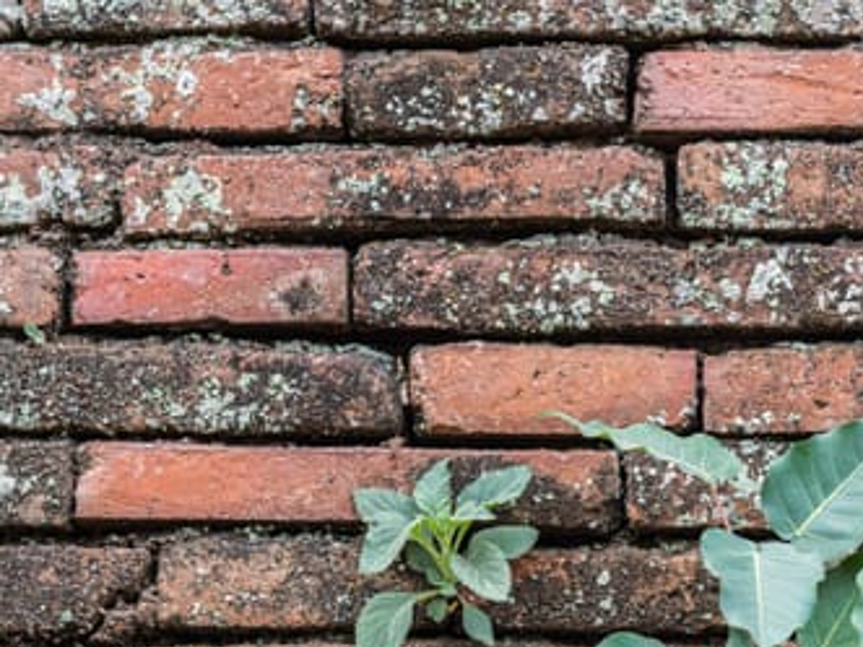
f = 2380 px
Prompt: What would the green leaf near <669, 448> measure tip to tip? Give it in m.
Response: 0.099

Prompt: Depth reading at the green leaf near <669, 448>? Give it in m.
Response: 1.176

